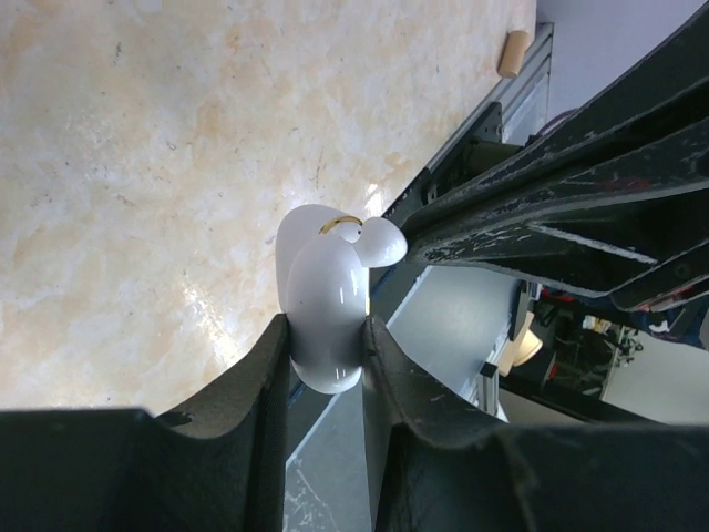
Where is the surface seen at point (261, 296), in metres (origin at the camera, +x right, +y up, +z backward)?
(-0.069, -0.023, -0.352)

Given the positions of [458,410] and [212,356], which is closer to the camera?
[458,410]

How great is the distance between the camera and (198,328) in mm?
308

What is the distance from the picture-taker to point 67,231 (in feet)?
0.719

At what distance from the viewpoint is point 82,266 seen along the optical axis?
0.231 meters

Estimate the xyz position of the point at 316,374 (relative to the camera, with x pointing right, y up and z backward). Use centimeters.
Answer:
(-1.1, -3.2, -14.0)

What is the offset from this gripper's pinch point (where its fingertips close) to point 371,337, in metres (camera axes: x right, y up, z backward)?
(0.012, 0.001, 0.024)

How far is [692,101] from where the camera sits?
0.125 m

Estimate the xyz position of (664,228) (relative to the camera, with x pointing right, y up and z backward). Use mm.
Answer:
(96, 11, -152)

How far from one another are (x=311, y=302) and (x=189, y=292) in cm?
18.7

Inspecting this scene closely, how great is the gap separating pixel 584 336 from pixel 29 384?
608.2cm

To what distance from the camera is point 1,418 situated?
0.031m

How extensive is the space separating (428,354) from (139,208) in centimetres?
48.9

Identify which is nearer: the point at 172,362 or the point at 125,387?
the point at 125,387

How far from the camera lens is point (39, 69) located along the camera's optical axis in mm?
192

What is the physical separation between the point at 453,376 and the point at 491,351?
18.9cm

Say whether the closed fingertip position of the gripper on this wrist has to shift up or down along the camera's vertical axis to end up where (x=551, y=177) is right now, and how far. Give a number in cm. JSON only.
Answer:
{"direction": "up", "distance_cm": 4.4}

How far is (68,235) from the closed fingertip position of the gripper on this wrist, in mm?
151

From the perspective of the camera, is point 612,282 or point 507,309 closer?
point 612,282

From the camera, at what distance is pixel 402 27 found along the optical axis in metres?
0.405

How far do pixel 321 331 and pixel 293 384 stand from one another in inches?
11.52

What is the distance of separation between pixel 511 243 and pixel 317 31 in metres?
0.242

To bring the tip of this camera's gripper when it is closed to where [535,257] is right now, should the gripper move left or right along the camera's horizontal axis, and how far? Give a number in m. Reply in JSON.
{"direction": "right", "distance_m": 0.069}

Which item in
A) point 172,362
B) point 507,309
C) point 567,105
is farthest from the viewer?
point 507,309

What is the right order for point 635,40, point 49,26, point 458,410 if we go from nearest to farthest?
point 458,410
point 49,26
point 635,40

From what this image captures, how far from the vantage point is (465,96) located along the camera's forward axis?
1.799ft

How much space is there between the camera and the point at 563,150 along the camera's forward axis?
0.134m
